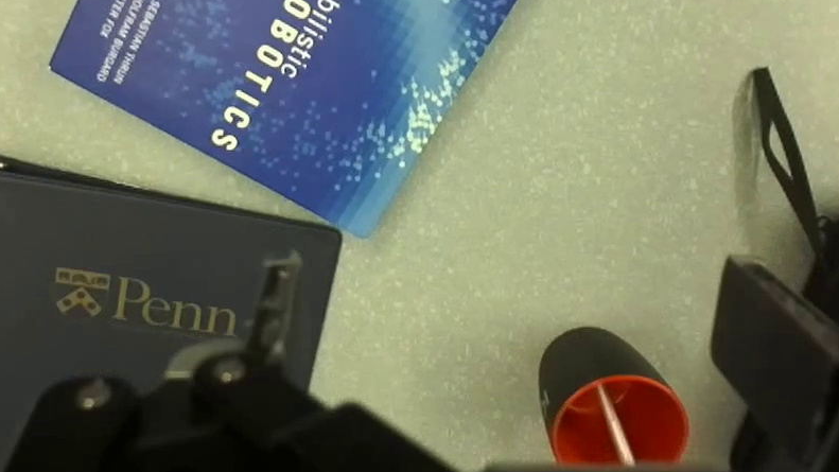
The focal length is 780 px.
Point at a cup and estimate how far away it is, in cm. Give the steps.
Location: (595, 354)
Edge pixels: (540, 398), (674, 392)
Size in the image = √((674 − 540)² + (398 − 392)²) = 134 px
True size ≈ 8.8 cm
Distance from the camera = focal length × true size ÷ size in the image = 780 × 8.8 ÷ 134 = 51.2 cm
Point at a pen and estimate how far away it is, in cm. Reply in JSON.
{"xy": [614, 422], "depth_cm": 53.5}
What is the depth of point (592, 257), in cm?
56.6
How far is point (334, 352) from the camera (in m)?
0.595
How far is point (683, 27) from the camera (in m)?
0.514
